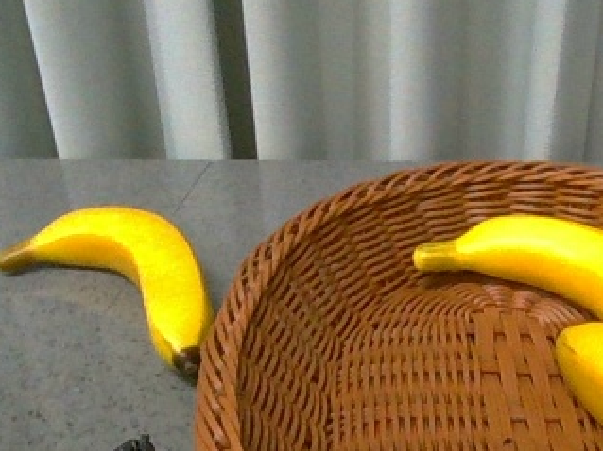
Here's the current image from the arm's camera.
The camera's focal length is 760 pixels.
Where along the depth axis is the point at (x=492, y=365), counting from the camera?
The point at (x=492, y=365) sits about 35.2 centimetres away.

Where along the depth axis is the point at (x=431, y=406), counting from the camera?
The point at (x=431, y=406) sits about 32.8 centimetres away.

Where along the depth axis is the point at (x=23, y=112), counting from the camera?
The point at (x=23, y=112) sits about 69.8 centimetres away.

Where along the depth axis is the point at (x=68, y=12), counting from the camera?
The point at (x=68, y=12) sits about 63.7 centimetres away.

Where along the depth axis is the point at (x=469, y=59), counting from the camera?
The point at (x=469, y=59) sits about 64.1 centimetres away.

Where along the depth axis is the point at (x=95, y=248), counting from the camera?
The point at (x=95, y=248) sits about 46.8 centimetres away.

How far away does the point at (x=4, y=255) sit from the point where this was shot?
48.5 centimetres.

